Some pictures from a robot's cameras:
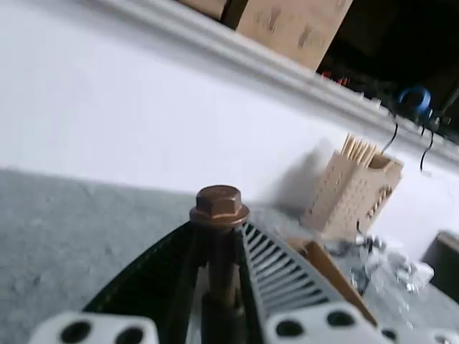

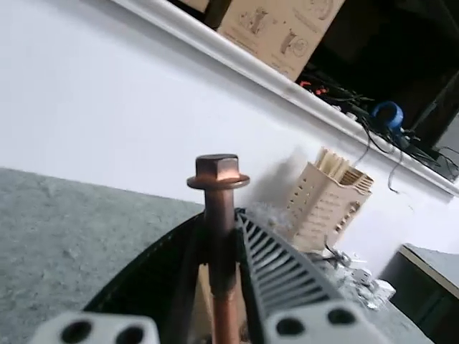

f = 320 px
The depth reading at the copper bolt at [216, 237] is 113 mm.
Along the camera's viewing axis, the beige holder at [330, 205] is 614 mm out.
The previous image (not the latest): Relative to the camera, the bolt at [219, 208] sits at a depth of 115 mm.
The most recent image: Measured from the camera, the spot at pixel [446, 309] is 1183 mm away.
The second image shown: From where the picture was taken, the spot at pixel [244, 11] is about 493 mm away.
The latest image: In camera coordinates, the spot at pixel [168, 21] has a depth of 408 mm.
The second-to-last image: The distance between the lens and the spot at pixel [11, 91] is 374 mm.
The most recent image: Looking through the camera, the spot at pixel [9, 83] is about 362 mm away.
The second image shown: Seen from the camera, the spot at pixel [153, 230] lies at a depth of 436 mm.
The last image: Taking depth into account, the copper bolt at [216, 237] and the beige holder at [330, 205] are 539 mm apart.
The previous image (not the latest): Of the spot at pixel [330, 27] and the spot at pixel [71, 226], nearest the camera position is the spot at pixel [71, 226].
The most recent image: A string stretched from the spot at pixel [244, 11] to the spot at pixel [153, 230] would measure 350 mm.
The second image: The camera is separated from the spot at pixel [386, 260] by 1141 mm.
